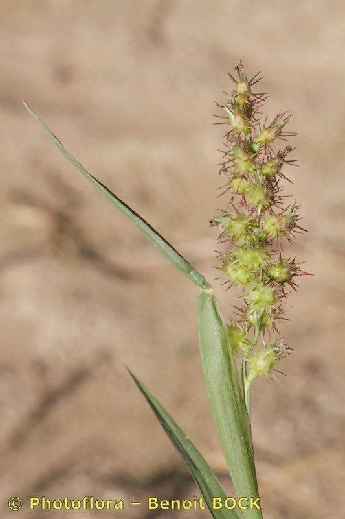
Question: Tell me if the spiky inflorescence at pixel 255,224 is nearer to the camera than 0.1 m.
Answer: No

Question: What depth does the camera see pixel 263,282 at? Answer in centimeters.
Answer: 21.2 cm

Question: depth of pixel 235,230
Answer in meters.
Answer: 0.213 m

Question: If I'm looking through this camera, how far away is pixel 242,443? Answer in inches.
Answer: 8.7 in

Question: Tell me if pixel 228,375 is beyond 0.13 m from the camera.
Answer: Yes

